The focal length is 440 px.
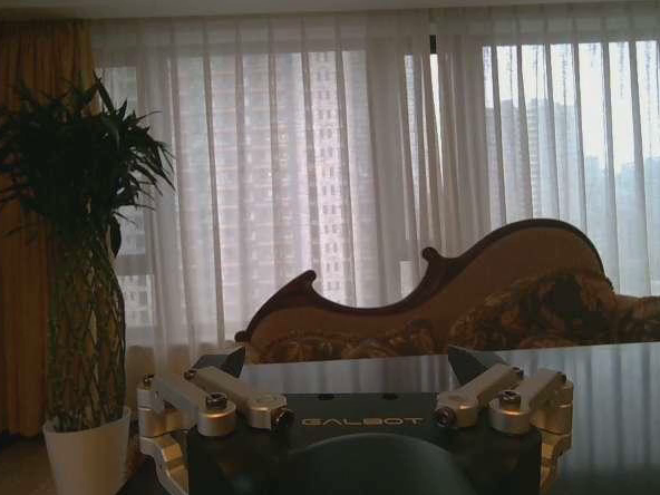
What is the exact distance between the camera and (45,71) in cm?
233.4

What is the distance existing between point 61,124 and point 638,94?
3079mm

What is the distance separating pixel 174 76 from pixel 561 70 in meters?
2.290

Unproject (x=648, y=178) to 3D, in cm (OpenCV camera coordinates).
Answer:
(190.9, -41.1, 263.7)

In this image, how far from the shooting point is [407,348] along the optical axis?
1713 mm

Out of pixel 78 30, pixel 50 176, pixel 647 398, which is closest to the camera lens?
pixel 647 398

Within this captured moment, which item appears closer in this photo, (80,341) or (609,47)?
(80,341)

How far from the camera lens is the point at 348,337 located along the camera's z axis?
1.775m

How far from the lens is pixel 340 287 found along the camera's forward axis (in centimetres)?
256.0

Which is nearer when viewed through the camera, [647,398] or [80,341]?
[647,398]

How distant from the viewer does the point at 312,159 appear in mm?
2553

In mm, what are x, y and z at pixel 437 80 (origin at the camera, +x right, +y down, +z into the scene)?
(638, -990, 2619)

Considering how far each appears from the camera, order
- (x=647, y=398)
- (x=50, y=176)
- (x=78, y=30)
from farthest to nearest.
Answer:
(x=78, y=30) → (x=50, y=176) → (x=647, y=398)

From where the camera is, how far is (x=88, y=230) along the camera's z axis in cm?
175.7

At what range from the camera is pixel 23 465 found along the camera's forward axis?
2099 mm

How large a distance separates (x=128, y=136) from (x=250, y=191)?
80.9cm

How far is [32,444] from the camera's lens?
7.655ft

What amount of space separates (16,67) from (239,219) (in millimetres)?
1415

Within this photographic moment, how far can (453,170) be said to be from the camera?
8.568ft

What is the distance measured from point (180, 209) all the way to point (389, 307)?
53.01 inches

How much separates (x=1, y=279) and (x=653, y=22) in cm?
401.2

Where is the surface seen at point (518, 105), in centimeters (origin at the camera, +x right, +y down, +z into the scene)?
(113.0, -85.1, 263.8)

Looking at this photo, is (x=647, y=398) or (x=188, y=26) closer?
(x=647, y=398)
